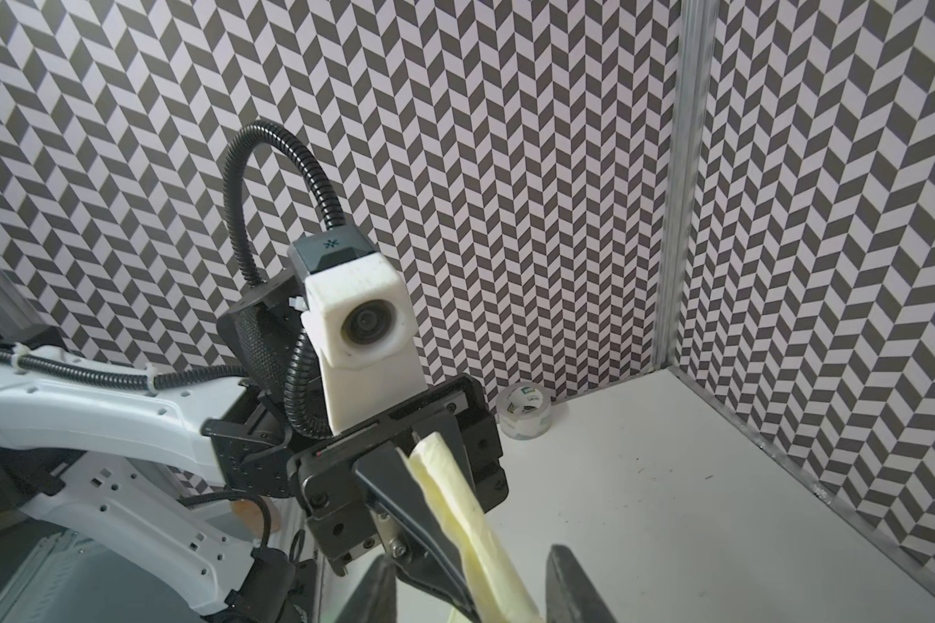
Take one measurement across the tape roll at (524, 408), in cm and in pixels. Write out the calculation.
Real size ≈ 10.4 cm
Edge pixels: (523, 382), (523, 439)
Size in the image = 439 − 382 = 57 px
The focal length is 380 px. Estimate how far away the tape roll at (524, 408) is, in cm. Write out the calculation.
Depth = focal length × real size / size in the image = 380 × 10.4 / 57 = 69.3 cm
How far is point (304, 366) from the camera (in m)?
0.191
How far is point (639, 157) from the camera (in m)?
0.632
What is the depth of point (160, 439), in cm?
28.6
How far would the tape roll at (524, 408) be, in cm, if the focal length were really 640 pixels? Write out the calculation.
Depth = focal length × real size / size in the image = 640 × 10.4 / 57 = 116.8 cm
